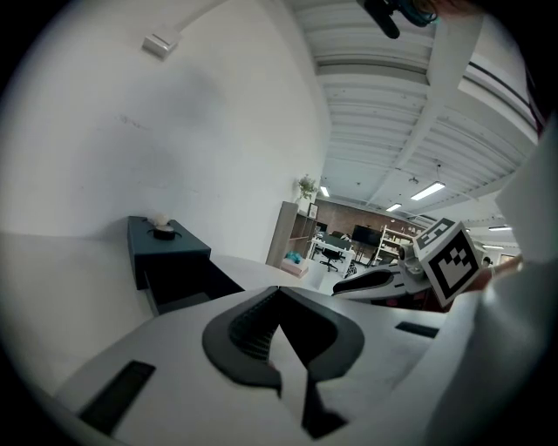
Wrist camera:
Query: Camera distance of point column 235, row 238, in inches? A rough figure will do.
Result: 26 in
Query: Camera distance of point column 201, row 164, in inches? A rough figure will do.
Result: 16 in
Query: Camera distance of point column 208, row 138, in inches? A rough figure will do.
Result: 15 in
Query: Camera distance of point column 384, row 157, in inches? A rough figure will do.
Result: 74 in
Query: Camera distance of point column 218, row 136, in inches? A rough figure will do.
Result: 16 in
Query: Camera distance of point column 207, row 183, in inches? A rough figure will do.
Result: 17 in
